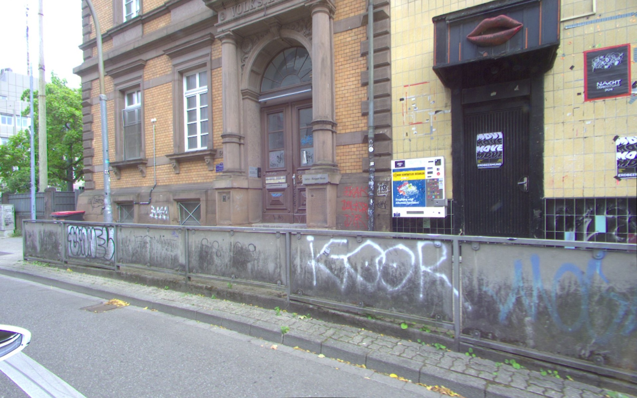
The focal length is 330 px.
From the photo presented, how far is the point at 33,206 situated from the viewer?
46.0 feet

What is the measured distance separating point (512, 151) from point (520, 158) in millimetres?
173

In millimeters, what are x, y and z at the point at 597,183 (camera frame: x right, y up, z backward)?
(4278, 324, -5008)

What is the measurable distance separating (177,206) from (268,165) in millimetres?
3018

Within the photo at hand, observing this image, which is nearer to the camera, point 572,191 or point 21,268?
point 572,191

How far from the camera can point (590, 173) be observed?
16.6 feet

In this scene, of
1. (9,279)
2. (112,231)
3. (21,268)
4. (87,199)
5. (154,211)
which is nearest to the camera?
(112,231)

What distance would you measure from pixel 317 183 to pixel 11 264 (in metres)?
7.79

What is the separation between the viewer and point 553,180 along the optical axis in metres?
5.27

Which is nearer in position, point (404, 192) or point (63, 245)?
point (404, 192)

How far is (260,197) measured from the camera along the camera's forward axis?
870 centimetres

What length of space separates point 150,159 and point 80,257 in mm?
4095

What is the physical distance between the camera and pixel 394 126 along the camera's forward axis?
6496 millimetres

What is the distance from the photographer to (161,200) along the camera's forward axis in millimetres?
9748

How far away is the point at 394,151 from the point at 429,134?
0.73m

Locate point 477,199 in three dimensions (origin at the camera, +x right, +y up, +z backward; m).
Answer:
(2.90, 0.09, -5.94)

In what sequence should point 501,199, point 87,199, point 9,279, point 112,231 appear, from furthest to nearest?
point 87,199
point 9,279
point 112,231
point 501,199

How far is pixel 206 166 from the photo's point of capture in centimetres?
908

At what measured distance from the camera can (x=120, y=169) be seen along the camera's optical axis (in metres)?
11.0

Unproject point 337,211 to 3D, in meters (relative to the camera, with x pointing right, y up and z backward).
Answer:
(0.39, -0.14, -6.88)

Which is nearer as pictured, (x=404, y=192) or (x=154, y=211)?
(x=404, y=192)

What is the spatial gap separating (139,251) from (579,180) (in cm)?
750

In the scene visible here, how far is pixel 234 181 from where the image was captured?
311 inches
